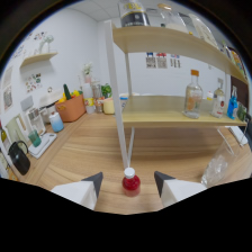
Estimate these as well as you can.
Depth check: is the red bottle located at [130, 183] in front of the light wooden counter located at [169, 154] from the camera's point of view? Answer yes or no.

Yes.

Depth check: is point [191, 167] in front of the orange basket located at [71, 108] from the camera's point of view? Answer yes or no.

Yes.

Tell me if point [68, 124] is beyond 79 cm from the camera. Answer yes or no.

No.

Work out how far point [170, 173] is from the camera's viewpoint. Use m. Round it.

0.23 m.

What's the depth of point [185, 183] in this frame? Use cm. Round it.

7 cm.

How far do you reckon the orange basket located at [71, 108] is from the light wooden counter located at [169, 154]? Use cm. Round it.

57 cm.

